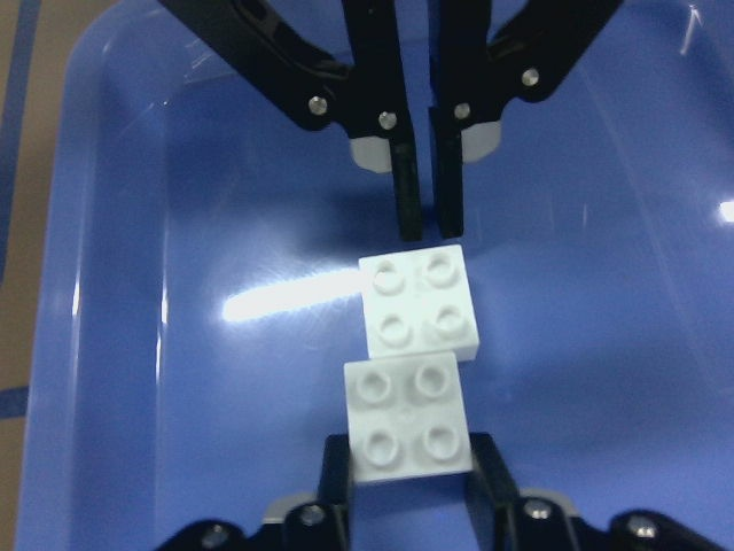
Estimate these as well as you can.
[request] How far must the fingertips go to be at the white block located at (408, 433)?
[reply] 0.03 metres
